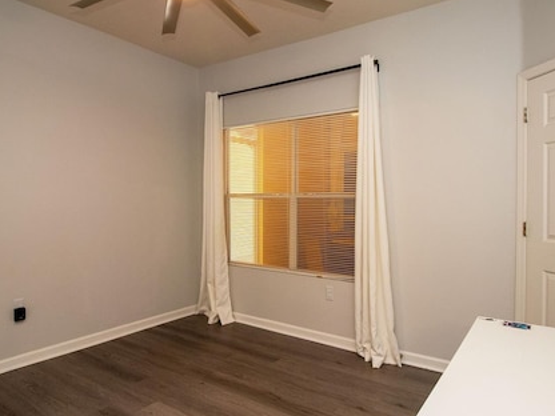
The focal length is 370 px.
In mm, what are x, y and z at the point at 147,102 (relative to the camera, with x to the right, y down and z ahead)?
(-1330, -1077, 3748)

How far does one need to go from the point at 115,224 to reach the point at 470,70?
325 cm

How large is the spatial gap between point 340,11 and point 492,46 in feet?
3.75

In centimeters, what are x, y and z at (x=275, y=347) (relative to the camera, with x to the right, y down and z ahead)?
(-2, 126, 326)

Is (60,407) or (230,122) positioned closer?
(60,407)

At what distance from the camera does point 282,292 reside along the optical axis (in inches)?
145

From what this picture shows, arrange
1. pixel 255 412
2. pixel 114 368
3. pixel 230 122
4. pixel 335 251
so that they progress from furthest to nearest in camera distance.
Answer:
pixel 230 122 → pixel 335 251 → pixel 114 368 → pixel 255 412

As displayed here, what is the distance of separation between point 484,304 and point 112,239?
3.19m

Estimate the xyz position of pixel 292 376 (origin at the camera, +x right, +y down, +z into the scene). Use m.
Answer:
(0.11, 1.27, 2.71)

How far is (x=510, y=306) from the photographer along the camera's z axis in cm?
259

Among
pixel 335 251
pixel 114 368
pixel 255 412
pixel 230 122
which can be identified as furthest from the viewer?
pixel 230 122

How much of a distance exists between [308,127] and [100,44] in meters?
2.04

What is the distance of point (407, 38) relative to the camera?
3.00m

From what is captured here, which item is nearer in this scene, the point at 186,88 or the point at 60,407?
the point at 60,407

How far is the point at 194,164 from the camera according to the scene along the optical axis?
167 inches

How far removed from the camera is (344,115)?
10.8ft

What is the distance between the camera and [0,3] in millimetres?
2719

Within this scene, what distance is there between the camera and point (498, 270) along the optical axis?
2.63 m

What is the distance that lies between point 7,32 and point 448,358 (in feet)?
13.7

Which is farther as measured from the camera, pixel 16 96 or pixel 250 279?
pixel 250 279

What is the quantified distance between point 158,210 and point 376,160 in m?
2.27

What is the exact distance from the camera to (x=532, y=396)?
1017 millimetres

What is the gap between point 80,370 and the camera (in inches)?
108
